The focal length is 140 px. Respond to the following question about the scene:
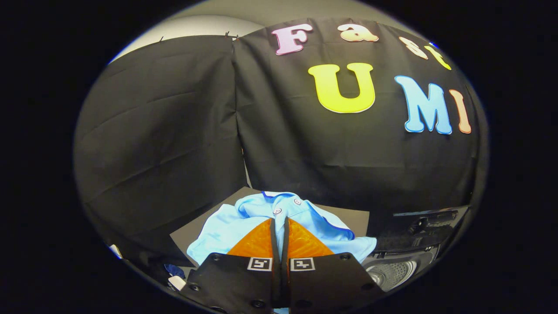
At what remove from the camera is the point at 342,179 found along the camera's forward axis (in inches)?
27.25

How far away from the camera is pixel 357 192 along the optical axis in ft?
2.176

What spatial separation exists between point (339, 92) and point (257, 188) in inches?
32.56

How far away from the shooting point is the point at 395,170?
20.58 inches

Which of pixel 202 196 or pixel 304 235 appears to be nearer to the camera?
pixel 304 235

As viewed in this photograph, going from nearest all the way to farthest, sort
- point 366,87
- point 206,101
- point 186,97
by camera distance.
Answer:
point 366,87 < point 186,97 < point 206,101

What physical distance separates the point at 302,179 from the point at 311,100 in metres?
0.500

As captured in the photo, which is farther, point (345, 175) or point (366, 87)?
point (345, 175)

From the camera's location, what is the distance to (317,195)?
0.808 m

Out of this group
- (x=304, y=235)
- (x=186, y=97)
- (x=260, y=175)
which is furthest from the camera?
(x=260, y=175)

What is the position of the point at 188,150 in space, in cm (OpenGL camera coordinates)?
(-49.5, 7.5, -63.4)

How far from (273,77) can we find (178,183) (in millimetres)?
839

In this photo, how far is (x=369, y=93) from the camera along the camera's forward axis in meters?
0.496

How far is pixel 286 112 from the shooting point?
0.712 m

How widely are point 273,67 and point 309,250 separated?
34.72 inches

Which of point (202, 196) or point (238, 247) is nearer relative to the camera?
point (238, 247)

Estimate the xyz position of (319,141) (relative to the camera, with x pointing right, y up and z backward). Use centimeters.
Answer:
(18.3, 12.2, -69.5)

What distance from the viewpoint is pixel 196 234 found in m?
0.243

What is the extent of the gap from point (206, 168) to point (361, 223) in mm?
766

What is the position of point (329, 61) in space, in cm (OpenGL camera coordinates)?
(24.0, 60.0, -51.9)

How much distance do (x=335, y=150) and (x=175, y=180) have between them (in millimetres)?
847

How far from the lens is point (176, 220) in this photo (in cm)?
59.4

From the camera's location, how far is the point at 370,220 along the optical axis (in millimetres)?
660
